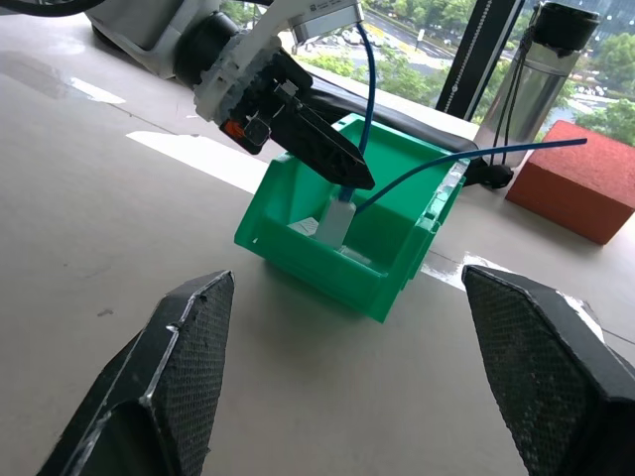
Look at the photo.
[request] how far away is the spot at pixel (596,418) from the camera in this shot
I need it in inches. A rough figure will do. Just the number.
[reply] 2
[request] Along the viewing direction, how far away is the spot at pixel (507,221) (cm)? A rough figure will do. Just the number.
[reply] 43
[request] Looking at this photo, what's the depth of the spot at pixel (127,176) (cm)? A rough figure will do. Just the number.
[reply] 37
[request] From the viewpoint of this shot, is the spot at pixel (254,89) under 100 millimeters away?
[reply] no
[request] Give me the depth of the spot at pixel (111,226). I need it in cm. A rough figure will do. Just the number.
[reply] 31
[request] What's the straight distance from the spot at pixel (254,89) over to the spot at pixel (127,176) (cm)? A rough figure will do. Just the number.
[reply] 19
